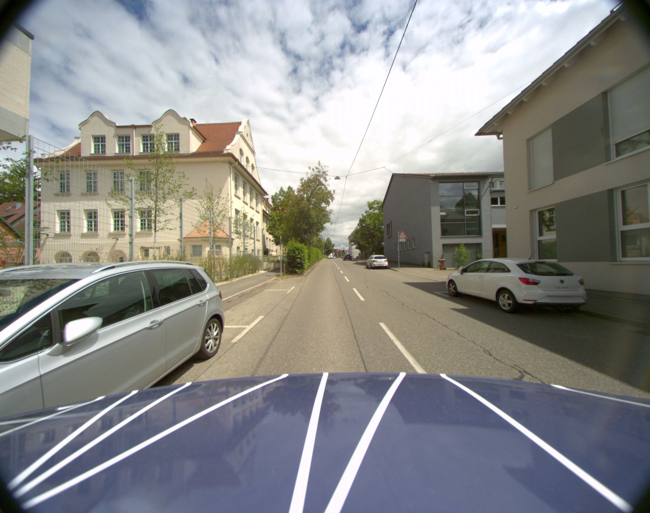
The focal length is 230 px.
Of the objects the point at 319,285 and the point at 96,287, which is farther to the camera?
the point at 319,285

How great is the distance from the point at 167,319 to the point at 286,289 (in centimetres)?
942

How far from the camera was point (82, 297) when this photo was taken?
2035 mm

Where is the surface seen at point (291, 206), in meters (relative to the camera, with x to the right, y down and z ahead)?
(-3.22, -4.80, 20.85)

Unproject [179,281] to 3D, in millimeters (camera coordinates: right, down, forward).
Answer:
(-2130, 331, 3303)

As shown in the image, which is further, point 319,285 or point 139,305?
point 319,285

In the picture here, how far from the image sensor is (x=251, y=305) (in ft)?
27.8

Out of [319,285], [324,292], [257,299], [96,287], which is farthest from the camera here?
[319,285]

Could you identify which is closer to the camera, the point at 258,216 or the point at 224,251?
the point at 224,251

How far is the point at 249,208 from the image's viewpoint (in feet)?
93.1

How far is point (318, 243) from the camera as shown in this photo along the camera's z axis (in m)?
59.1

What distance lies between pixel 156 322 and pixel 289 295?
7.69 metres

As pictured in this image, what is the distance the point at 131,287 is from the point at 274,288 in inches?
397

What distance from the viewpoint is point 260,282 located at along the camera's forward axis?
48.0 ft

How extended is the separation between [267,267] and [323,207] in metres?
8.99

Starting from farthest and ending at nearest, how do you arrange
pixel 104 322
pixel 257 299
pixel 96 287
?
pixel 257 299 → pixel 104 322 → pixel 96 287

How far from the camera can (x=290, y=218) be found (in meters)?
21.8

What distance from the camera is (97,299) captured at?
86.6 inches

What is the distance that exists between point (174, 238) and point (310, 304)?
21596 millimetres

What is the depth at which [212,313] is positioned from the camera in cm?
382

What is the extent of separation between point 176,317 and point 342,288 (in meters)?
9.57

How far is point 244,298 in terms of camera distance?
9786mm

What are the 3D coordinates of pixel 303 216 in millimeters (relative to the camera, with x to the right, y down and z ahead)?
(-2491, -4625, 24570)
